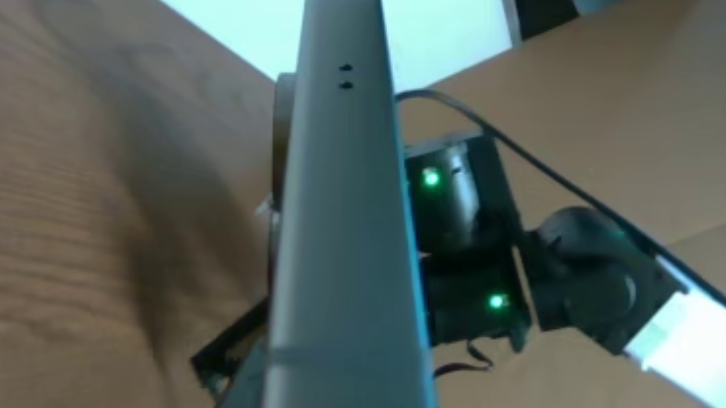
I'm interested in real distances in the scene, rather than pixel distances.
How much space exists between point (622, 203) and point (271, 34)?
589mm

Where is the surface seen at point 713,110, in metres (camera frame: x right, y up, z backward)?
(0.533, 0.143, -0.972)

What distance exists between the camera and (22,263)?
14.43 inches

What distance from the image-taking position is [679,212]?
968 millimetres

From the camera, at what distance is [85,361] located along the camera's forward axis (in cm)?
38.8

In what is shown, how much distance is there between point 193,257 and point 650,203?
28.53 inches

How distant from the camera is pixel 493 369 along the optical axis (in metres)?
0.99

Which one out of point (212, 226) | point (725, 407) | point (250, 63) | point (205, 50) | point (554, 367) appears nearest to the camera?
point (725, 407)

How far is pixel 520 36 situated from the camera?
3.573 ft

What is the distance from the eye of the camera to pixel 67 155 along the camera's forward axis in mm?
440

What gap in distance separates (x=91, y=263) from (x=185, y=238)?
0.13 m

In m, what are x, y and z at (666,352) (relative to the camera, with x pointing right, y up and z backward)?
(0.170, -0.082, -0.370)

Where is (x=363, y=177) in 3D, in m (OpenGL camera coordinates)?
(0.000, 0.004, -0.090)

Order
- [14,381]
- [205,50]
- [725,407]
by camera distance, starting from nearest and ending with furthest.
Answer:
[14,381]
[725,407]
[205,50]

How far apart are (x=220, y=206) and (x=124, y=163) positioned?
148mm

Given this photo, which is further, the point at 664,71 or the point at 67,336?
the point at 664,71

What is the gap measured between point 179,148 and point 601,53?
0.74 meters

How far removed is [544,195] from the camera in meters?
1.02

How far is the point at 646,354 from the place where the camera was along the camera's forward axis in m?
0.37

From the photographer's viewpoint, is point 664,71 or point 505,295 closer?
point 505,295

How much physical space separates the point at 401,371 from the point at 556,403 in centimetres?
97.0

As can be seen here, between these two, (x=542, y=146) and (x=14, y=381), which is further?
(x=542, y=146)

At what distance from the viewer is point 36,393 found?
34.5cm
